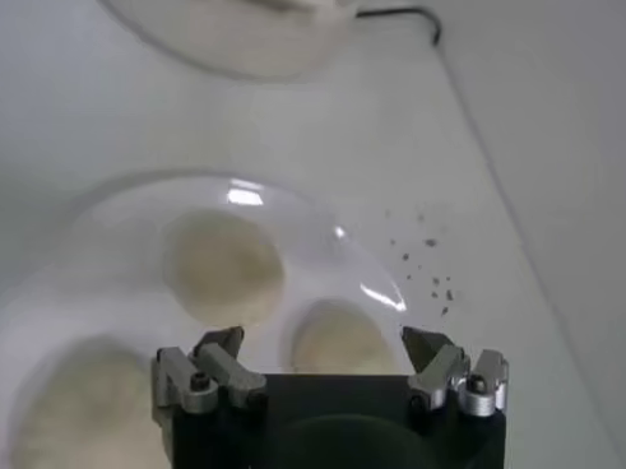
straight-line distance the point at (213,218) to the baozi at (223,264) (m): 0.035
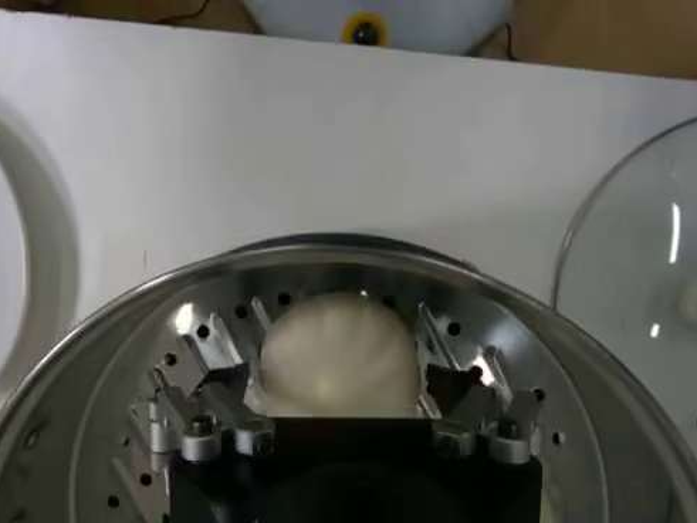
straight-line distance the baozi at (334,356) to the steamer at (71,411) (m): 0.125
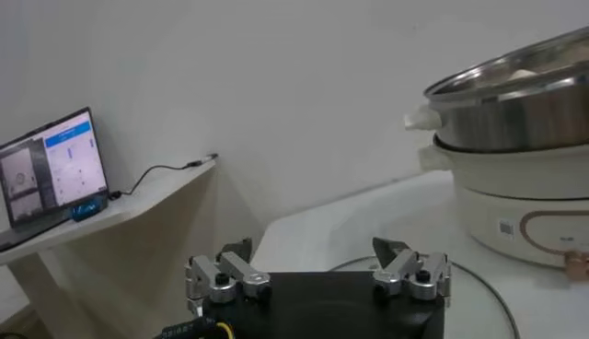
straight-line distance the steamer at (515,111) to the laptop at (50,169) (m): 1.035
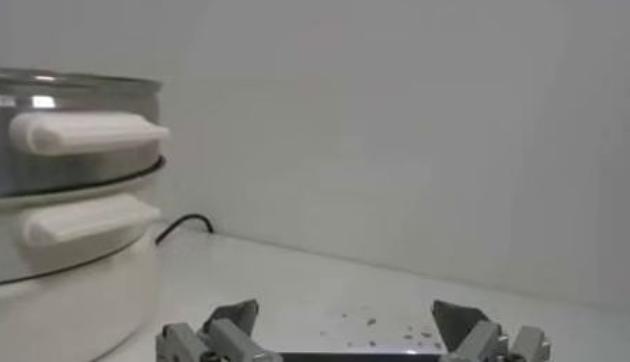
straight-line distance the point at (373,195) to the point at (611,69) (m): 0.299
